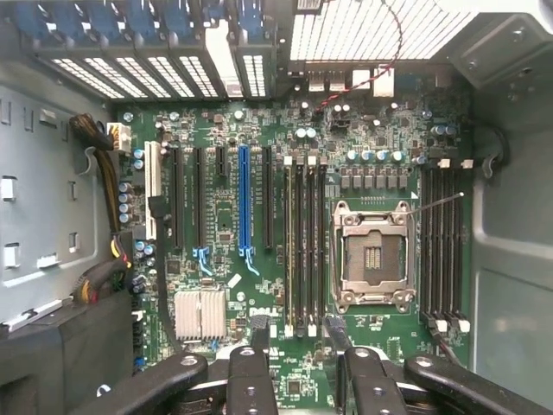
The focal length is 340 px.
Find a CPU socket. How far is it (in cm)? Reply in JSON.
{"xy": [373, 246], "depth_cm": 31.0}
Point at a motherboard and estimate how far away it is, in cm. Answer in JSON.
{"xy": [300, 222], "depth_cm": 31.0}
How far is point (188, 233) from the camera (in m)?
0.313
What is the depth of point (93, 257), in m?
0.281
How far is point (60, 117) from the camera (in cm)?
23.8
